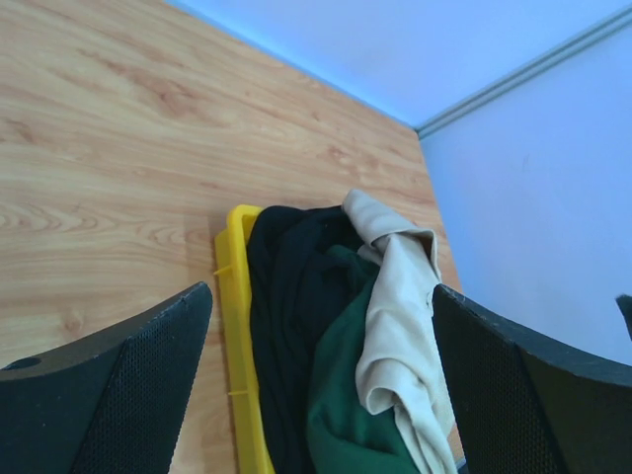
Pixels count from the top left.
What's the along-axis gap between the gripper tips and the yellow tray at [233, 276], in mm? 142
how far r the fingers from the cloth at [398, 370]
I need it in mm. 168
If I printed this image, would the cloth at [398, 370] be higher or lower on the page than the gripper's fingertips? lower
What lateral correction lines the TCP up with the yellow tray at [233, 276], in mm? 89 to the left
